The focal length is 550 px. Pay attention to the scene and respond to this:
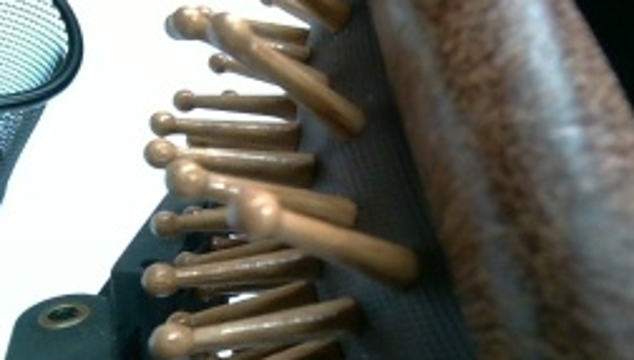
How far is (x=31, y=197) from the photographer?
0.883ft

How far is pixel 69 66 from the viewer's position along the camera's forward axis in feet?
0.658

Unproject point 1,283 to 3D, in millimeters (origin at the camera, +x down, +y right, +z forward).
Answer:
(45, -138, 237)

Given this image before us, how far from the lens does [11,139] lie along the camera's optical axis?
20.2 cm

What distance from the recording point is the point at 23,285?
0.242 meters

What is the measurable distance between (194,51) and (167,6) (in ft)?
0.146

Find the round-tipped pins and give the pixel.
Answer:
[272, 222]

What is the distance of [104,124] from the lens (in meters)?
0.325

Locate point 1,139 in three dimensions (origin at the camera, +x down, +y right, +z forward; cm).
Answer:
(-1.4, -11.2, 19.7)

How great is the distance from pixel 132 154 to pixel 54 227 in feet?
0.239

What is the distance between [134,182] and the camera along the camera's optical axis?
1.032 feet

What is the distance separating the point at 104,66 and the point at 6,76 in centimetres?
12.7

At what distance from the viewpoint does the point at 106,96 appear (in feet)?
1.112

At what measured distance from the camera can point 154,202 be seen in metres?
0.316
